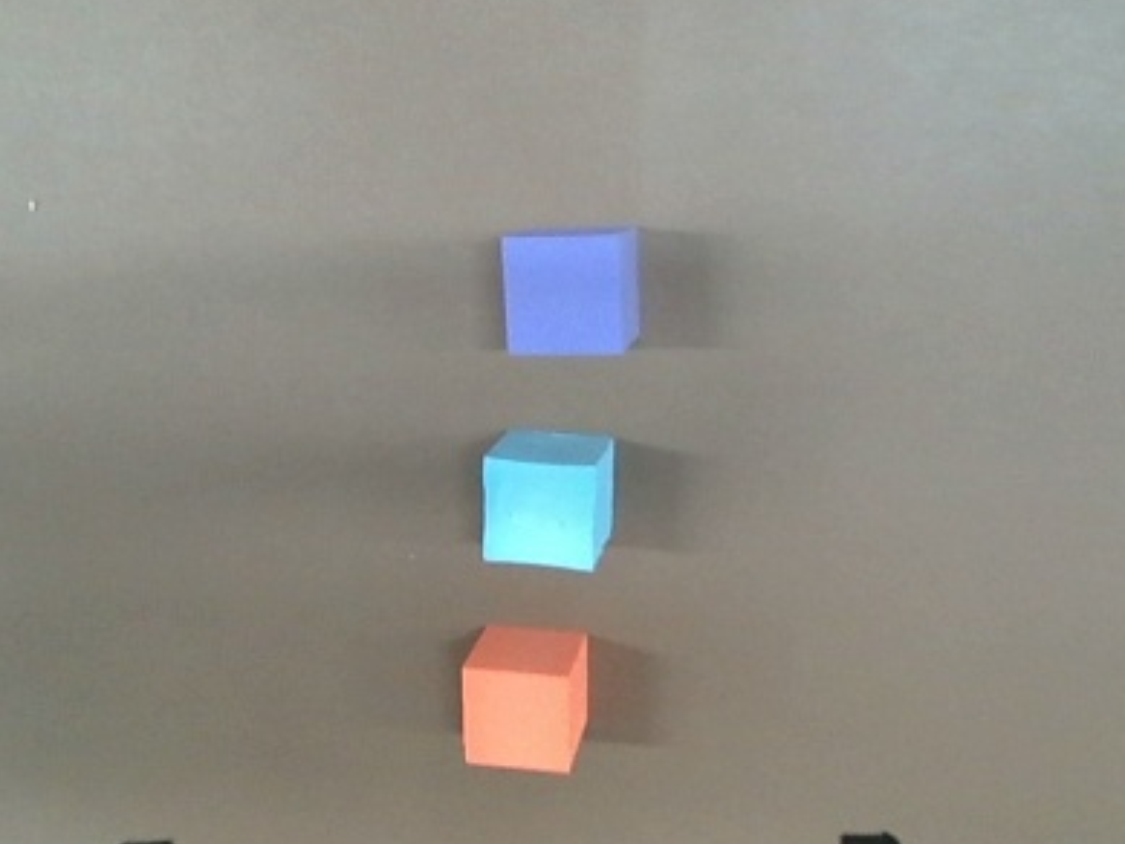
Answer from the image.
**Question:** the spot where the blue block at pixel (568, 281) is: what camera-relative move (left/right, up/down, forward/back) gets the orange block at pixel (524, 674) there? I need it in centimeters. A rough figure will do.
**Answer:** right 3 cm, up 21 cm, back 6 cm

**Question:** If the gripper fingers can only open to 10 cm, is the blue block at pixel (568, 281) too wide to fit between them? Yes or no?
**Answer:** no

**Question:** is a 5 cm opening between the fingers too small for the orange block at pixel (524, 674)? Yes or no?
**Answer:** yes

